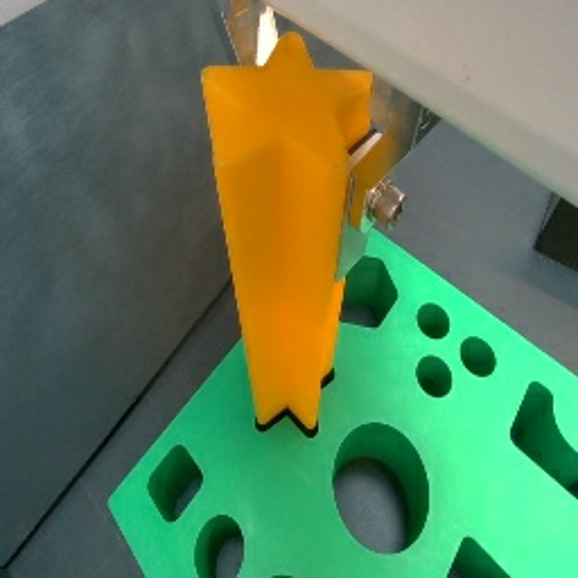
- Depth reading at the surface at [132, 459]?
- Roughly 26.0 centimeters.
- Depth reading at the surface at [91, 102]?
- Roughly 26.3 centimeters.
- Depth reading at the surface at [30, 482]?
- Roughly 23.7 centimeters.
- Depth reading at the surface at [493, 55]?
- Roughly 6.0 centimeters.
